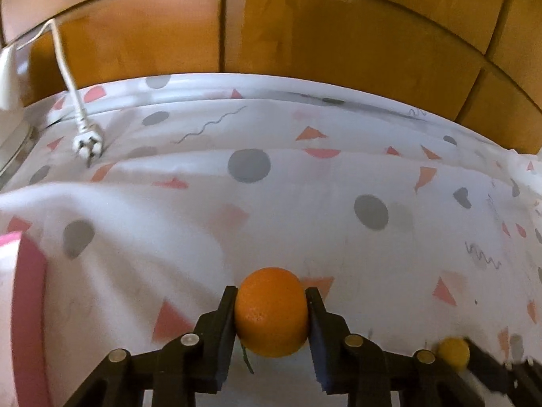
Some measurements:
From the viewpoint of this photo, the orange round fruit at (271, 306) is 9.3 centimeters away.
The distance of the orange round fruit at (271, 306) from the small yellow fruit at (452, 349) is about 12.7 centimeters.
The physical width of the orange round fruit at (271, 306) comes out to 3.0 centimeters.
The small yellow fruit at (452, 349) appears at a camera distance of 11.0 centimeters.
